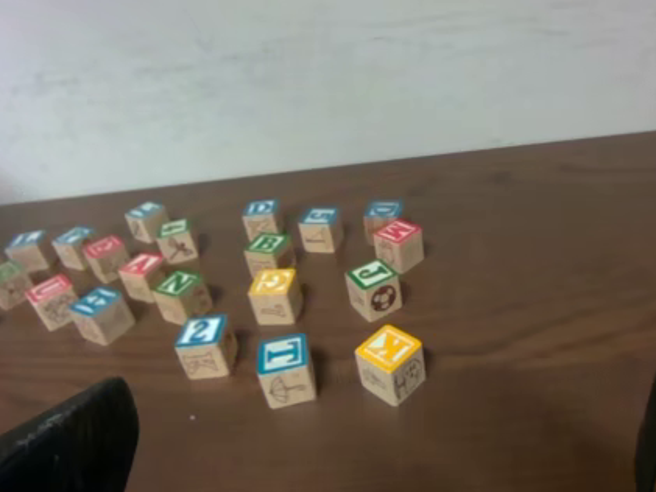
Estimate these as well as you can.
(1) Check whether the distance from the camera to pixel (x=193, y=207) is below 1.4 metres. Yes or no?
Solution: Yes
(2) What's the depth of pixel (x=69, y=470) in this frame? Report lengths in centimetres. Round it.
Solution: 8 centimetres
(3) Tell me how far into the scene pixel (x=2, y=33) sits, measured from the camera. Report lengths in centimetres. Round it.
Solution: 59 centimetres
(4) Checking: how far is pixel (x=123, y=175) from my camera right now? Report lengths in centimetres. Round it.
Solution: 67 centimetres
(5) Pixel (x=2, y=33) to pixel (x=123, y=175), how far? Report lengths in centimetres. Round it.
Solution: 19 centimetres
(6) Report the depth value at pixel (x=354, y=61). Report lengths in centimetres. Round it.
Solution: 56 centimetres
